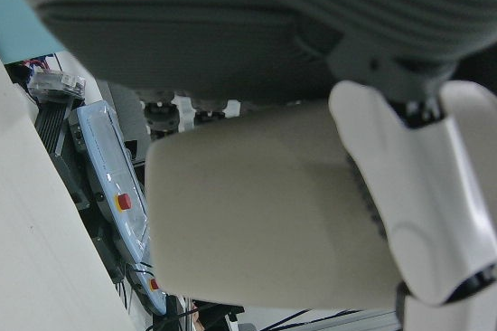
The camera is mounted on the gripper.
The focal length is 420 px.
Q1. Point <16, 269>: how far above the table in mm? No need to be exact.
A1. Its height is 0 mm.

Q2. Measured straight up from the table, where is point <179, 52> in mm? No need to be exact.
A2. It's 232 mm up.

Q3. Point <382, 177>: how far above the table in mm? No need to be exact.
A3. It's 264 mm up.

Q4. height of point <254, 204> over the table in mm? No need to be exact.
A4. Its height is 239 mm.

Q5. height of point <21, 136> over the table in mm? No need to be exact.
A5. Its height is 0 mm.

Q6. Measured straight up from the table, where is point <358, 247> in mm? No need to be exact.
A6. Its height is 261 mm.

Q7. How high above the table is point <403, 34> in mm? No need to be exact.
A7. It's 267 mm up.

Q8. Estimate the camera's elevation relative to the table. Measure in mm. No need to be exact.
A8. The camera is at 238 mm.

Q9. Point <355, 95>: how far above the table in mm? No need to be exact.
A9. It's 262 mm up.

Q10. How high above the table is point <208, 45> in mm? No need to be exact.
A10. It's 238 mm up.

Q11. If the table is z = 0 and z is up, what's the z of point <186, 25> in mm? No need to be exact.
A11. Its height is 235 mm.

